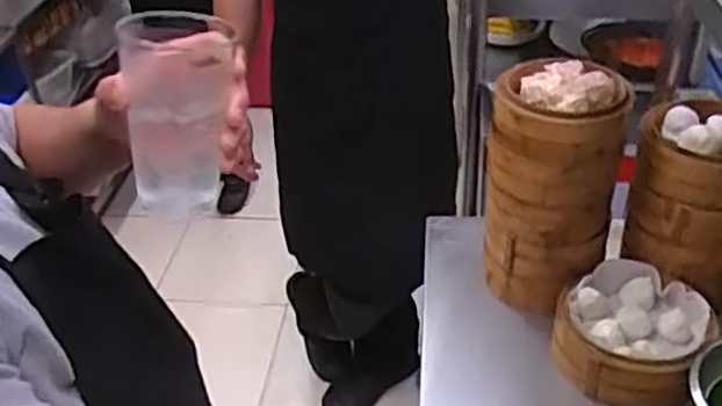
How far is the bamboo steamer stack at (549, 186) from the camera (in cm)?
90.5
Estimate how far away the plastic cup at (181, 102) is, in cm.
59.7
